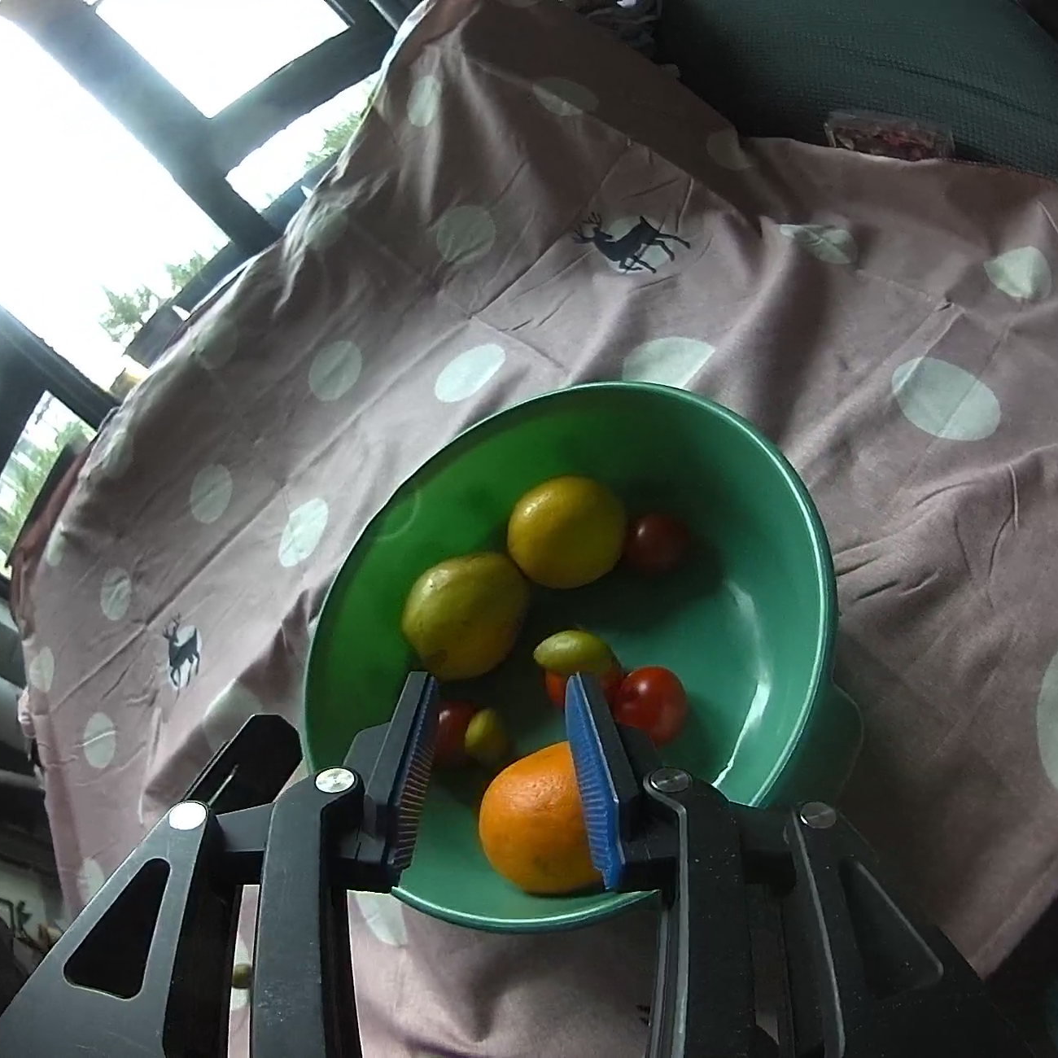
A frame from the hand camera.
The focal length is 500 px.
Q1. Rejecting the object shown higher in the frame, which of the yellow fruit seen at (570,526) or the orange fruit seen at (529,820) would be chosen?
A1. the orange fruit

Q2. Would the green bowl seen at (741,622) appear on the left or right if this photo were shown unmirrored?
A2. right

